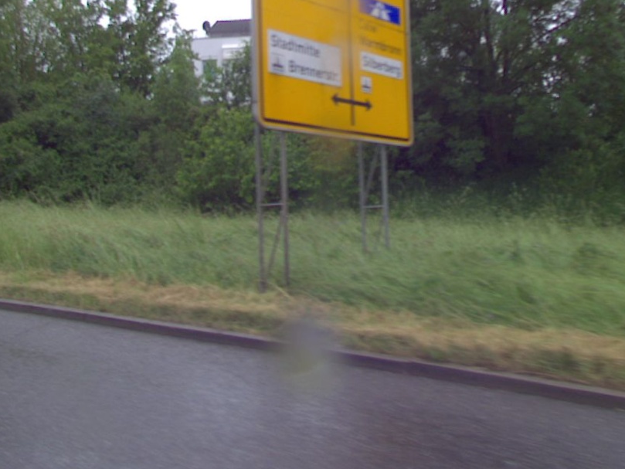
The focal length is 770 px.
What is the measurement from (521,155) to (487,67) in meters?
3.93

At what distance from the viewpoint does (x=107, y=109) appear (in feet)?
90.4

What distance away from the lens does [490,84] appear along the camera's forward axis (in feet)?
73.7

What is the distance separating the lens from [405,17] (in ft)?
32.7

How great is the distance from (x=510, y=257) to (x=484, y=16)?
1444 centimetres

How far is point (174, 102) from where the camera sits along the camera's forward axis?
2853cm

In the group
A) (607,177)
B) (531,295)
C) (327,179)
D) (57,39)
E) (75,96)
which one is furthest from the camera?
(57,39)

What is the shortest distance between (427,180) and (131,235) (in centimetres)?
1395

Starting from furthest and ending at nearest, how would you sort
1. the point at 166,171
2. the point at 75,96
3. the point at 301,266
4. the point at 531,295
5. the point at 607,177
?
1. the point at 75,96
2. the point at 166,171
3. the point at 607,177
4. the point at 301,266
5. the point at 531,295

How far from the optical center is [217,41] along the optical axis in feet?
184

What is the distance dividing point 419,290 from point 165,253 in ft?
13.0

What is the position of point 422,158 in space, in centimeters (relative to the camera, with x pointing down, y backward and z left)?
(-219, -2263, -320)

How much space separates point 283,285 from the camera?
8.84 meters

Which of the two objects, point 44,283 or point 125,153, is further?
point 125,153

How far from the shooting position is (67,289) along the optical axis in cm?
916

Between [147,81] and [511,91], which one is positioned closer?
[511,91]

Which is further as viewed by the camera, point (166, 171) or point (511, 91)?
point (166, 171)

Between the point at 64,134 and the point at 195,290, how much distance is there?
2010cm

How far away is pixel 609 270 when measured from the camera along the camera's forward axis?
26.4ft

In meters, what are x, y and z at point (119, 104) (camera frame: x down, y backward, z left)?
(-5.38, -32.38, 8.30)

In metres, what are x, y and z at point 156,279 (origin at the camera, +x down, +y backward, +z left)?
(0.54, -9.50, 1.93)

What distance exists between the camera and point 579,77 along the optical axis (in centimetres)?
2170

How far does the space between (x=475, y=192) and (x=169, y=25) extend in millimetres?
21004
